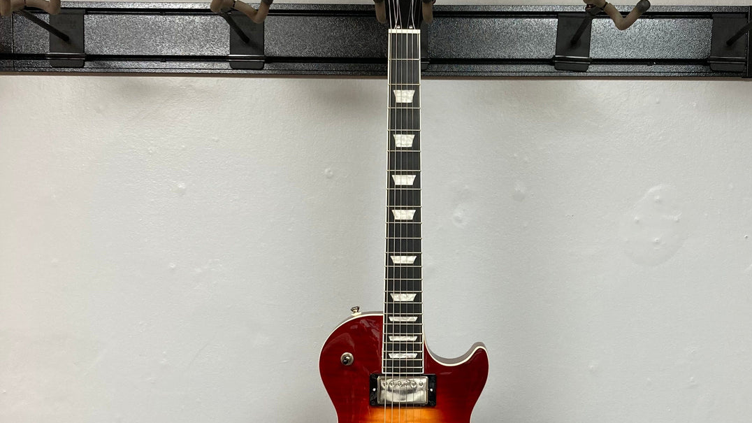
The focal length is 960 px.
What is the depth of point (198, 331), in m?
1.475
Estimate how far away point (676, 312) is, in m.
1.479
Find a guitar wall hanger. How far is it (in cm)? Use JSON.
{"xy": [582, 33], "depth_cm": 142.6}
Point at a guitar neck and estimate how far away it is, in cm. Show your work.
Location: (402, 212)
Edge pixels: (402, 373), (404, 29)
Apparent span = √((404 − 402)² + (373 − 29)²) = 344 px
Physical span ≈ 46.5 cm
Distance = focal length × physical span ÷ apparent span = 960 × 46.5 ÷ 344 = 129.8 cm
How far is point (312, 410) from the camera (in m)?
1.477
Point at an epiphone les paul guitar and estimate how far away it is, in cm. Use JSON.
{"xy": [395, 394], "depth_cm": 127.0}
